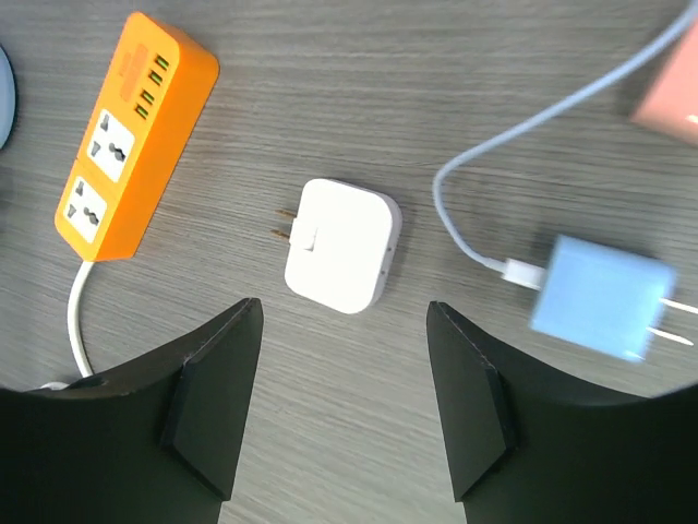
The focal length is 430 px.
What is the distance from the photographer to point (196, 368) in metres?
0.088

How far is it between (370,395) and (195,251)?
0.148 m

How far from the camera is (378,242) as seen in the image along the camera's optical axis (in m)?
0.213

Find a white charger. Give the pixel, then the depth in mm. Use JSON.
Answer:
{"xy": [340, 245], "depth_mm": 222}

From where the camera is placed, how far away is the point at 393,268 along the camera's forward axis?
229 millimetres

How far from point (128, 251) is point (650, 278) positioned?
0.306 metres

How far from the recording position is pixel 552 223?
19.4 centimetres

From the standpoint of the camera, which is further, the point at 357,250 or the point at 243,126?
the point at 243,126

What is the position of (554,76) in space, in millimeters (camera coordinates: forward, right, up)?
(186, 90, 81)

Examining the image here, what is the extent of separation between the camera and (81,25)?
0.305 metres

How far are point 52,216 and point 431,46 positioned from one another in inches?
12.66

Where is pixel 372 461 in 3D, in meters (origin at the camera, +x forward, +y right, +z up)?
(0.249, 0.013, -0.117)

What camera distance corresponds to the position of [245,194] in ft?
0.862

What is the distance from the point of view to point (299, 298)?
0.841 feet

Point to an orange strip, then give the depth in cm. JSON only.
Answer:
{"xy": [130, 137], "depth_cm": 25.4}

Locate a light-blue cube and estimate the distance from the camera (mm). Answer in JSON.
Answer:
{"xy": [605, 298], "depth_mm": 165}

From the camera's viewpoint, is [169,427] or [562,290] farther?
[562,290]

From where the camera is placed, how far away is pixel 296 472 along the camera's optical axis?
27.4 centimetres

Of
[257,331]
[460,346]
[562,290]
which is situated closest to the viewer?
[460,346]
